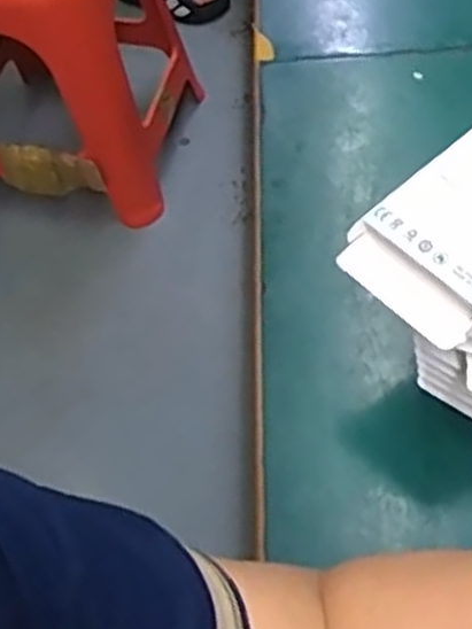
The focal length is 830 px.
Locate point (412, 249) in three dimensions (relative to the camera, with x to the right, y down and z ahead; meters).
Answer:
(0.081, -0.030, 0.372)

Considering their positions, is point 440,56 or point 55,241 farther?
point 55,241

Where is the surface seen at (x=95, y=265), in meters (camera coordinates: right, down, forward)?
(-0.235, -0.086, 1.437)

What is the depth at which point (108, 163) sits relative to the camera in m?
1.351

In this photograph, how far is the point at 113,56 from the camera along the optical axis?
1228mm

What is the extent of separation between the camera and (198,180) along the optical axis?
1.467m

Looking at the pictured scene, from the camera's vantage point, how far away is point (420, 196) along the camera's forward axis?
0.385 m

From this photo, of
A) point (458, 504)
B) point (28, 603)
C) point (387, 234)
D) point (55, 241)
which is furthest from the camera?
point (55, 241)

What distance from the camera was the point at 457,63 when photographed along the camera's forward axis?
1.928 ft

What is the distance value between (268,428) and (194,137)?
3.814 ft

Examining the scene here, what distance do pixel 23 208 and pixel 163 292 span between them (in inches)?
11.50

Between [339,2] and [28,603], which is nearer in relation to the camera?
[28,603]

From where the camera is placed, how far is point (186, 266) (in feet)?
4.523

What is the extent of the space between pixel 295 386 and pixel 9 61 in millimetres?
1264

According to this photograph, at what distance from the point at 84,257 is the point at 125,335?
0.544ft

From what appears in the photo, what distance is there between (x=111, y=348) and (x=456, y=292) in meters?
1.061

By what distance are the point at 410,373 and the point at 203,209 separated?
0.977m

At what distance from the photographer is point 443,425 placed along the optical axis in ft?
1.490

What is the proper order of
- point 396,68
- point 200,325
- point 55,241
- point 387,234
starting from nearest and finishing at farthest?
point 387,234, point 396,68, point 200,325, point 55,241

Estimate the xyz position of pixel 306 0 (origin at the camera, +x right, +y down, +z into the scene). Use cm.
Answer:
(5.6, -25.6, 65.2)

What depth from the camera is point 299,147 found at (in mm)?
561

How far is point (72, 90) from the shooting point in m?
1.246

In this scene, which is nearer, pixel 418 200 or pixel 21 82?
pixel 418 200
